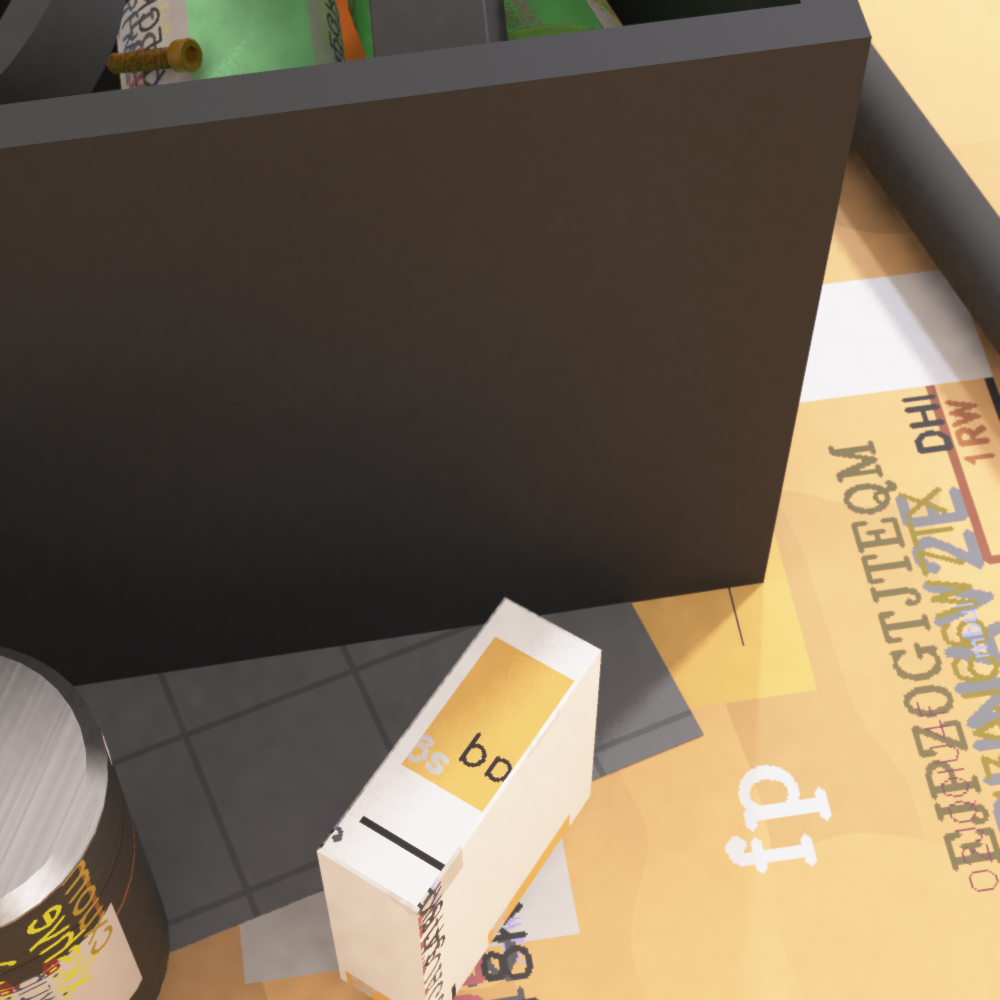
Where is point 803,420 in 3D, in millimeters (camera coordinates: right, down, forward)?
(94, -25, 650)

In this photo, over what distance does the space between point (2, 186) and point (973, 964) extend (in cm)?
32.0

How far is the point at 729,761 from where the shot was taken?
0.59 metres

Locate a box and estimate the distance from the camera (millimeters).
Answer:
[463, 810], 486 millimeters

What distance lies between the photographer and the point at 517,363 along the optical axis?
1.663ft

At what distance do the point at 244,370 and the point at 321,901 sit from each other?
157 millimetres

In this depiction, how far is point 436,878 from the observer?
1.563 ft

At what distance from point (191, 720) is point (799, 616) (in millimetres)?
178

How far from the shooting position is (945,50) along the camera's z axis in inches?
29.02

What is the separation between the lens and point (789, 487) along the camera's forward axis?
2.088 feet

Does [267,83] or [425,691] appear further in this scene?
[425,691]

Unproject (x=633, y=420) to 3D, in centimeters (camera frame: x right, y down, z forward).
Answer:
(3.4, -2.0, 53.6)

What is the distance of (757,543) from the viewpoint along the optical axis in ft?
1.96

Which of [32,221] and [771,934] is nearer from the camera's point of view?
[32,221]

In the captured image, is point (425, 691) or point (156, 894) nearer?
point (156, 894)

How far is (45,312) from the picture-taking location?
0.46 m

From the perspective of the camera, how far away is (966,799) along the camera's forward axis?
1.901 feet

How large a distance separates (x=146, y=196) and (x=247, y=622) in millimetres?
179
